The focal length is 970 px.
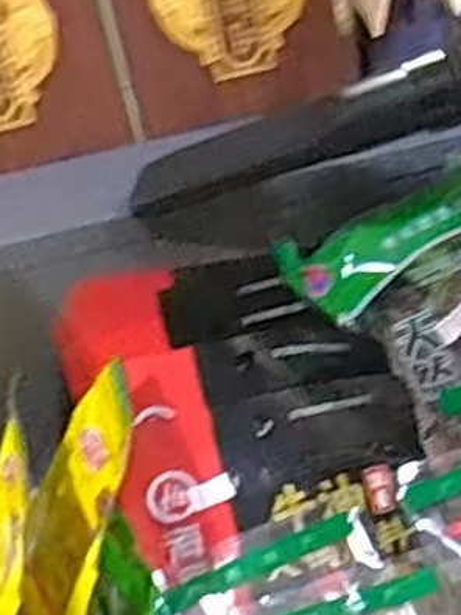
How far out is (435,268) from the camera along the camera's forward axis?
47.5cm

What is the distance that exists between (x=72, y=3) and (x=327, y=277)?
0.178 m

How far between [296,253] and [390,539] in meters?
0.152

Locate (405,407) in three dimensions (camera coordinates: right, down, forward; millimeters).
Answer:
(91, 52, 497)

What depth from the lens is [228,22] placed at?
0.505 meters

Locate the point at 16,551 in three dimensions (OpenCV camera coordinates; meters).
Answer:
(-0.099, 0.114, 0.451)

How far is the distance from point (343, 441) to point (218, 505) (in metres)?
0.072

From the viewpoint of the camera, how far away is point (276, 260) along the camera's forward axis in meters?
0.491

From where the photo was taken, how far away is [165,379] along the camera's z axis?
50.2 cm

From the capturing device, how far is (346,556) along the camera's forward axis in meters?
0.471

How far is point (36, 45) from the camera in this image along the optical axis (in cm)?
49.3

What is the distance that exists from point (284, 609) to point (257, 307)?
0.503ft

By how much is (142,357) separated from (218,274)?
5.9 cm

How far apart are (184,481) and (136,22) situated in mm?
229

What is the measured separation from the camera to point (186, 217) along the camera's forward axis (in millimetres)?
474

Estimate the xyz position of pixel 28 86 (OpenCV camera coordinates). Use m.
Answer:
(-0.097, -0.107, 0.502)

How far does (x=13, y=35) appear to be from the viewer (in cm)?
48.8

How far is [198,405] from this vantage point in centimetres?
49.9
